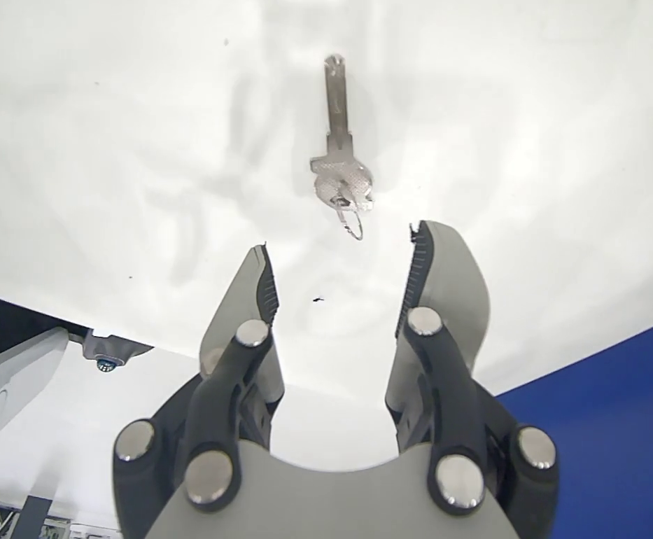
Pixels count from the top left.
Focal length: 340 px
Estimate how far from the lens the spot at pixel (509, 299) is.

20.3 centimeters.

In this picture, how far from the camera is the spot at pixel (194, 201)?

15.7 centimeters.

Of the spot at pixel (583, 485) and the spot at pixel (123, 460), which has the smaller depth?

The spot at pixel (123, 460).

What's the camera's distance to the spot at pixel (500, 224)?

15.9 centimeters.

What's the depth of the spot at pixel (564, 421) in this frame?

29.3 centimeters.

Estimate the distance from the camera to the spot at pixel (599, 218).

15.2 centimeters.

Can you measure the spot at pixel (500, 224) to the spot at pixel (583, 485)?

26.4 centimeters.

